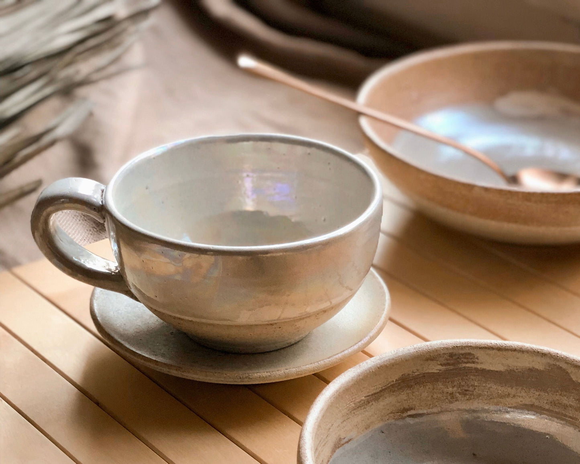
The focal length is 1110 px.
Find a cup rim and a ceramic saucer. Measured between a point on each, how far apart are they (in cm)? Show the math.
Cup rim: pixel (249, 249), depth ≈ 41.3 cm
Ceramic saucer: pixel (239, 367), depth ≈ 44.3 cm
Offset across the image ≈ 4.8 cm
Depth offset = 44.3 - 41.3 = 3.0 cm
Distance = √(offset across the image² + depth offset²) = √(4.8² + 3.0²) = 5.7 cm
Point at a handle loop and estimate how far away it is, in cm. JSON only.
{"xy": [66, 245], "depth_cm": 46.8}
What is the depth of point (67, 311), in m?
0.512
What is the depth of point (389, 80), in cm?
67.5
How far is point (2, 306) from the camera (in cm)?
51.5
